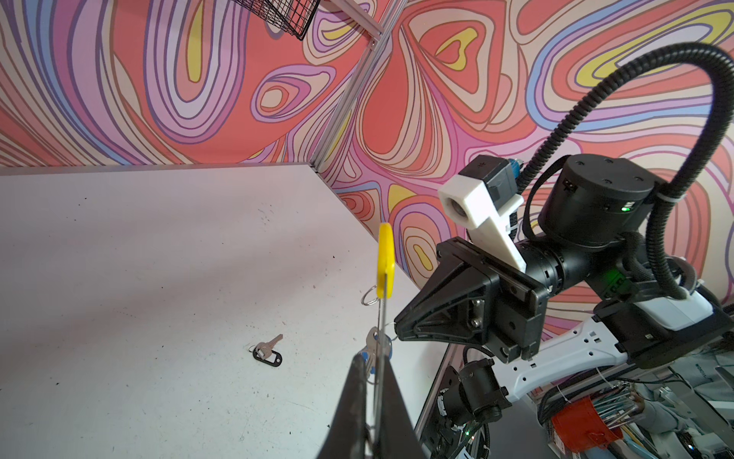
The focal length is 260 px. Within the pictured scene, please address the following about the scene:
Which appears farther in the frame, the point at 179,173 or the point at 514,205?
the point at 179,173

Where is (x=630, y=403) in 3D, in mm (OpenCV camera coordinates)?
(649, 413, 637)

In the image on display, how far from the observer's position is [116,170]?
1.681 feet

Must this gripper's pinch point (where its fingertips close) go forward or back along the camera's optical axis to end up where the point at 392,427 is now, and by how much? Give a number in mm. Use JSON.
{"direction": "back", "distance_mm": 31}

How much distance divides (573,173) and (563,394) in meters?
0.757

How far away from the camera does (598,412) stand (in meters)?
0.634

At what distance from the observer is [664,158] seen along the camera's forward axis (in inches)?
20.81

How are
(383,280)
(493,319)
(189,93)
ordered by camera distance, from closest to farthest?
(383,280) < (493,319) < (189,93)

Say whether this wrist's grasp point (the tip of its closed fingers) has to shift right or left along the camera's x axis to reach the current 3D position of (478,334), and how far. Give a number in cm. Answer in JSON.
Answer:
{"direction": "right", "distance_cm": 9.6}

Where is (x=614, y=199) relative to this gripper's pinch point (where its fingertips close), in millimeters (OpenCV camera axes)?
(183, -69, 96)

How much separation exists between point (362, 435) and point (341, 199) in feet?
3.064

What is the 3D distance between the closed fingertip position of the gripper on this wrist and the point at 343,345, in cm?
46.1

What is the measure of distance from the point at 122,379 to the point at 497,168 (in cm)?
46.7

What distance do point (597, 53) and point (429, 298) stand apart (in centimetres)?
67.9

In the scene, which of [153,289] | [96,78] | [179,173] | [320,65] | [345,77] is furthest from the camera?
[345,77]

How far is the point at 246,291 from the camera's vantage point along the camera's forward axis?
0.480 metres

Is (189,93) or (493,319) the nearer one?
(493,319)

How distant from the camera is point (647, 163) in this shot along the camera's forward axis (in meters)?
0.542

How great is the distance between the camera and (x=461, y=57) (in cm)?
68.3

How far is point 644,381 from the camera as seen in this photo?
60.3 centimetres

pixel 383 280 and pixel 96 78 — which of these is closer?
pixel 383 280

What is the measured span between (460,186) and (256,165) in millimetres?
732

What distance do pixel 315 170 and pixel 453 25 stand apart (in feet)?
1.981

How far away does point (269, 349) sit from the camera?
431 mm

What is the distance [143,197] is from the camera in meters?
0.489

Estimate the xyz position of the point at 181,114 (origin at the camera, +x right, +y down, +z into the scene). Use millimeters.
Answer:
(-405, -223, 551)

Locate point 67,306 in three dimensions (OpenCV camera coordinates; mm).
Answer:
(-390, 98, 331)
